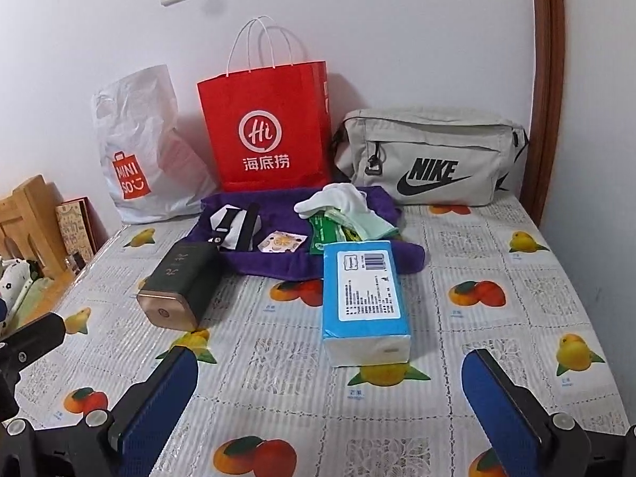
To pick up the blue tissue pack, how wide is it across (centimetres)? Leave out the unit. 8.5
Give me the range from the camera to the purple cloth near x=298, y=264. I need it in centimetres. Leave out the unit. 45.0
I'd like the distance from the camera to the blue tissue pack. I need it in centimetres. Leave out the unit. 32.0
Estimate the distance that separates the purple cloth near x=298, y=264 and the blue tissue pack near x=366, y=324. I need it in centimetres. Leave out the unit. 16.4
